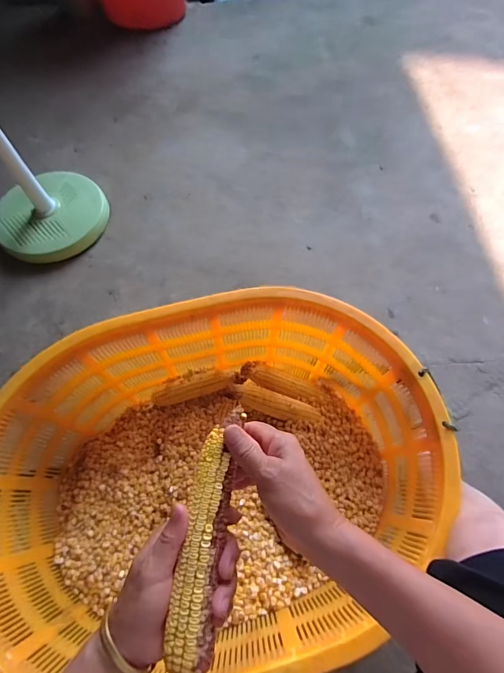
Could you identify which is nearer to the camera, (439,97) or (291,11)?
(439,97)

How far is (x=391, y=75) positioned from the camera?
1.392 meters

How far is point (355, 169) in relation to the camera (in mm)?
1149

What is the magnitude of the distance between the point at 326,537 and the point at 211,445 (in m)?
0.119

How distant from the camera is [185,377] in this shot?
0.691 m

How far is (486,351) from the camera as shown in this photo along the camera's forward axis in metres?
0.878

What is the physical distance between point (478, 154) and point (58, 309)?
4.583 feet

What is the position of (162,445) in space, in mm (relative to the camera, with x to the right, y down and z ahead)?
(-159, 193, 635)

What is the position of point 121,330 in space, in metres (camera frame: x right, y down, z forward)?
(-0.202, -0.009, 0.555)

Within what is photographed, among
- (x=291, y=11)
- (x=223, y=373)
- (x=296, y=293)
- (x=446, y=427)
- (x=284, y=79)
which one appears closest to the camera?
(x=446, y=427)

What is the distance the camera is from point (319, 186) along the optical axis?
1124 millimetres

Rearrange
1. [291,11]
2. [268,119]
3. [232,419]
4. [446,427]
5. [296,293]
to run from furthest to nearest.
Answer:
[291,11]
[268,119]
[296,293]
[446,427]
[232,419]

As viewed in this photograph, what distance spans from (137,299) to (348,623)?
0.800 m

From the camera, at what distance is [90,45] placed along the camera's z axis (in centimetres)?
150.1

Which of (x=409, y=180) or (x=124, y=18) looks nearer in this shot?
(x=409, y=180)

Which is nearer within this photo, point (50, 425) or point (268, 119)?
point (50, 425)

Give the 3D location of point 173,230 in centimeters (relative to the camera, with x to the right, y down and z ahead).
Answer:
(-22.7, -30.5, 103.1)

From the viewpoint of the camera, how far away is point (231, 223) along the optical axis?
41.46 inches

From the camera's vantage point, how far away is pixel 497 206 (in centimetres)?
111.3

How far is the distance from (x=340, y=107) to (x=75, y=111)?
0.932m

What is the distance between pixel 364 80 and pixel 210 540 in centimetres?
164.8

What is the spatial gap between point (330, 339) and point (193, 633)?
17.37 inches

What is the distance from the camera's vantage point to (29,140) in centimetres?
115.3
